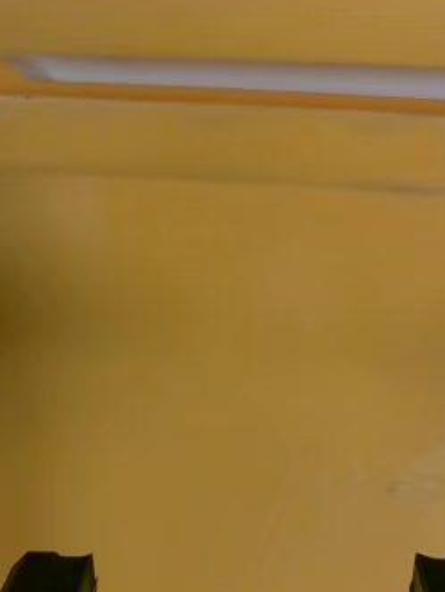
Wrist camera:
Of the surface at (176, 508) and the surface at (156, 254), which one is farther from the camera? I'd go with the surface at (176, 508).
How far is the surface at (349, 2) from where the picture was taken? 0.113 m from the camera.
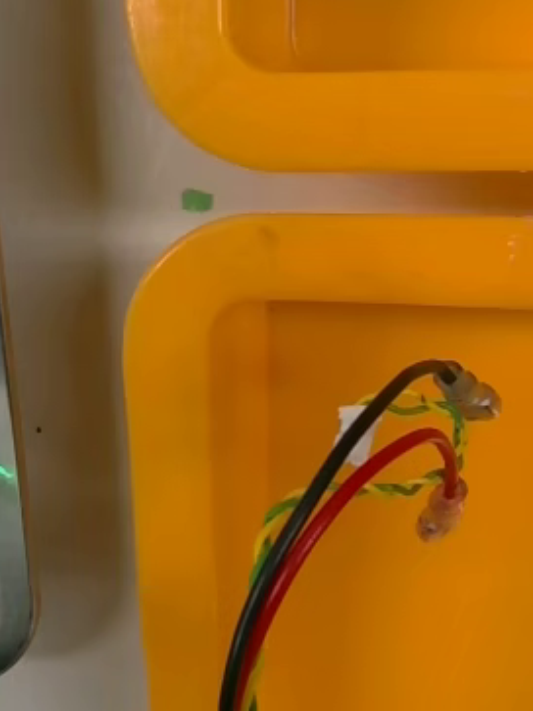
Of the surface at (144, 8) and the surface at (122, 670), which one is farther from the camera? I'd go with the surface at (122, 670).
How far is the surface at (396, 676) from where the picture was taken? 0.230 m from the camera.
